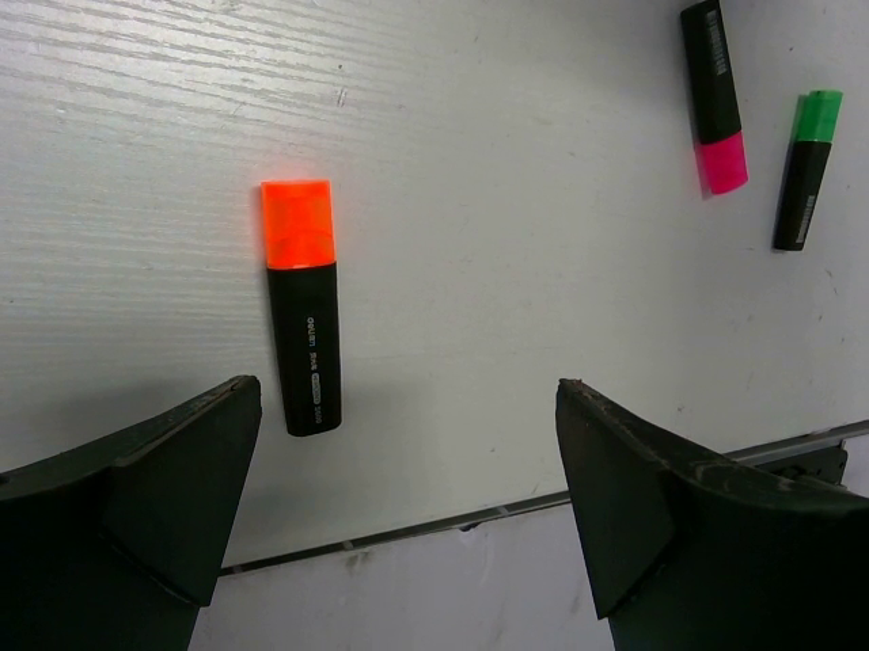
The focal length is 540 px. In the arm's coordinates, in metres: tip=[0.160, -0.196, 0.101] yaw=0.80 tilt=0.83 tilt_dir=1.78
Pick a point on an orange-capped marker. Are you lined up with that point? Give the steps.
Orange-capped marker: pixel (296, 206)
Where the gripper would land if lowered straight down: (313, 335)
Gap right in the image ≈ -0.004 m
Gap up in the image ≈ 0.050 m
Image right, in the arm's axes = (cos(yaw), sin(yaw)) = (cos(0.80), sin(0.80)) = (0.697, 0.717)
Image up, in the arm's axes = (-sin(yaw), cos(yaw)) = (-0.717, 0.697)
Move = gap right * image right + gap up * image up = -0.004 * (0.697, 0.717) + 0.050 * (-0.717, 0.697) = (-0.039, 0.032) m
Goal = tip + move = (0.160, -0.196) + (-0.039, 0.032) = (0.121, -0.164) m
Length of the move = sqrt((-0.039)^2 + 0.032^2) = 0.050 m
Lined up (within 0.02 m)? 0.050 >= 0.02, so no
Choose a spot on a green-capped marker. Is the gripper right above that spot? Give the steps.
Green-capped marker: pixel (819, 107)
Where the gripper would land if lowered straight down: (313, 335)
Gap right in the image ≈ 0.343 m
Gap up in the image ≈ 0.115 m
Image right, in the arm's axes = (cos(yaw), sin(yaw)) = (cos(0.80), sin(0.80)) = (0.697, 0.717)
Image up, in the arm's axes = (-sin(yaw), cos(yaw)) = (-0.717, 0.697)
Move = gap right * image right + gap up * image up = 0.343 * (0.697, 0.717) + 0.115 * (-0.717, 0.697) = (0.157, 0.326) m
Goal = tip + move = (0.160, -0.196) + (0.157, 0.326) = (0.317, 0.130) m
Length of the move = sqrt(0.157^2 + 0.326^2) = 0.362 m
Lined up (within 0.02 m)? 0.362 >= 0.02, so no
